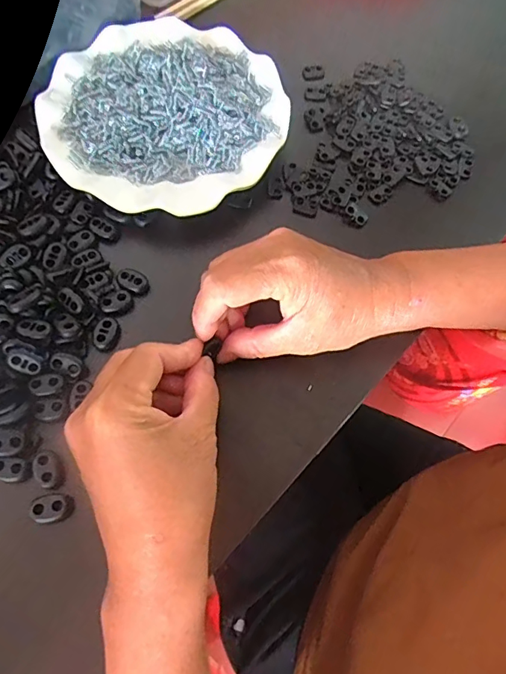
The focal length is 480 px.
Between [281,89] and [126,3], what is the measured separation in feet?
0.535

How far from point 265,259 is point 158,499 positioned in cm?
13.2

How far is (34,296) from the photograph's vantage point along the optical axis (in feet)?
0.989

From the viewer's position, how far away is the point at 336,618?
326 millimetres

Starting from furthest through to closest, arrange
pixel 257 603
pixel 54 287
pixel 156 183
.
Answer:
pixel 257 603 → pixel 156 183 → pixel 54 287

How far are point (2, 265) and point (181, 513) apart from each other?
203 mm

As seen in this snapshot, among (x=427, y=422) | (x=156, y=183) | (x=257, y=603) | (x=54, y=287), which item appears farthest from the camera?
(x=427, y=422)

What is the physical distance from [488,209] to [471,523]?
67.6cm

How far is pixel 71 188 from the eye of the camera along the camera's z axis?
343 millimetres

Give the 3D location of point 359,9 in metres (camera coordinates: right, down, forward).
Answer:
(0.138, -0.427, 0.623)

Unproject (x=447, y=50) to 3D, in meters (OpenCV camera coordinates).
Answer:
(0.244, -0.359, 0.600)

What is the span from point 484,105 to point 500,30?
12.5cm

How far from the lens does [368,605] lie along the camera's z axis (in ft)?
0.974

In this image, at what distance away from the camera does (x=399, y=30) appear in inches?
24.34

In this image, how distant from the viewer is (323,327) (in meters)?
0.275

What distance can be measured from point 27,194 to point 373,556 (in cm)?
35.0

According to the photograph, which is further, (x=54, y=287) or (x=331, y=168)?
(x=331, y=168)

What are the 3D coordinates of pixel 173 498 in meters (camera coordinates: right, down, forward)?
(-0.037, 0.075, 0.223)

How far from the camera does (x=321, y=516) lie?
0.430 metres

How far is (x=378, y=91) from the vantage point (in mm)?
403

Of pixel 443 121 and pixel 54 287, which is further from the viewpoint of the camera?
pixel 443 121

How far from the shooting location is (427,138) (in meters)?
0.384

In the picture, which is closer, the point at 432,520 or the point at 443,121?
the point at 432,520
